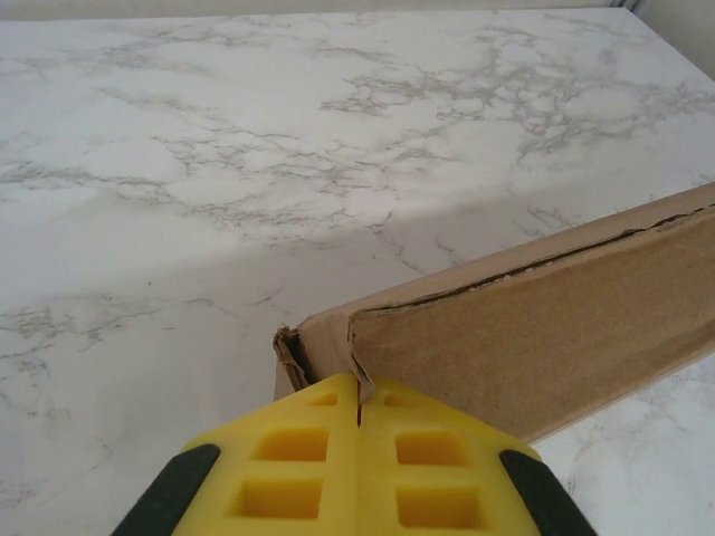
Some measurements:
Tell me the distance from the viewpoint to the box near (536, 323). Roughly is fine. Estimated at 12 cm.
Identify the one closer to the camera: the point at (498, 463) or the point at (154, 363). The point at (498, 463) is nearer.
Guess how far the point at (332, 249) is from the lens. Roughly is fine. Its depth is about 33 cm.
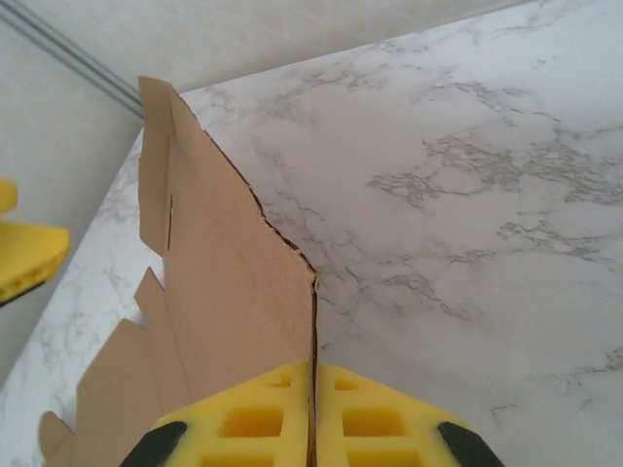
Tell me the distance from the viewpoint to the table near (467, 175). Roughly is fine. Estimated at 27 cm.
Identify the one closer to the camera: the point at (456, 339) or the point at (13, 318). The point at (456, 339) is nearer.
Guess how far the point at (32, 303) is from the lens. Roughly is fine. Its depth is about 66 cm.
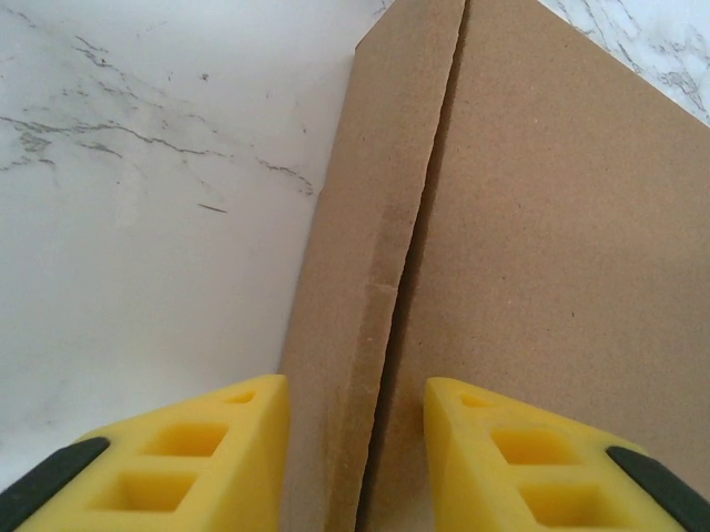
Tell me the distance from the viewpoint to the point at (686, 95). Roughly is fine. Estimated at 23 cm.
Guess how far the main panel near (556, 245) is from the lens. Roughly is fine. Its depth is about 11 cm.
